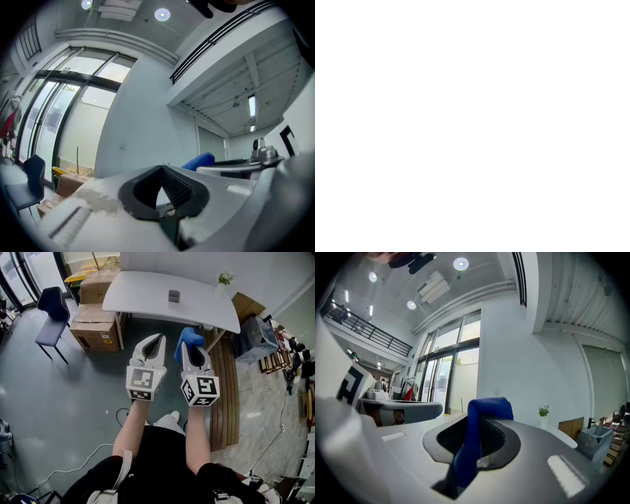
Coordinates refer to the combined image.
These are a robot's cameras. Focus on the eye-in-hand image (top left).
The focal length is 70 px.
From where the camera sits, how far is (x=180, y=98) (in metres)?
1.537

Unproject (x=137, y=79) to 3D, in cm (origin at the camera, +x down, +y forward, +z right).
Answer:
(-118.9, 157.6, -53.4)

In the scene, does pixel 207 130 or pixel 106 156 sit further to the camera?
pixel 207 130

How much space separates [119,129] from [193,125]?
6.239 ft

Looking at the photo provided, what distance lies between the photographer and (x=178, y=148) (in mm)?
1572

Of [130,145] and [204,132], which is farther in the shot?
[204,132]

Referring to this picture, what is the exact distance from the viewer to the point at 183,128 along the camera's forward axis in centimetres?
181.7

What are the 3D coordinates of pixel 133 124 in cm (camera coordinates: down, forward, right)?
(-6.5, 124.9, -46.8)

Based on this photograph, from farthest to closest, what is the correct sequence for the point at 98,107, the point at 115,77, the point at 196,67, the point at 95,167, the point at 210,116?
the point at 210,116, the point at 115,77, the point at 98,107, the point at 196,67, the point at 95,167

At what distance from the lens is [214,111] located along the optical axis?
2097 millimetres

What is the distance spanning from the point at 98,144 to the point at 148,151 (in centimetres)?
79.5

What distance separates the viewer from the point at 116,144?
103.5 cm

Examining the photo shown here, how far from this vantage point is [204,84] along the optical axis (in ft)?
4.438

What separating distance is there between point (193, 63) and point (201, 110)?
139.5 centimetres

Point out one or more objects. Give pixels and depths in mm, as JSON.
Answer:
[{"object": "blue cloth", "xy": [199, 160], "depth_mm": 141}]

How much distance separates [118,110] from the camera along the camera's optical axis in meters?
1.190

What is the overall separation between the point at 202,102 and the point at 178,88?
87.9 centimetres

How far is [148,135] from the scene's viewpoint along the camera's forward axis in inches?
52.63
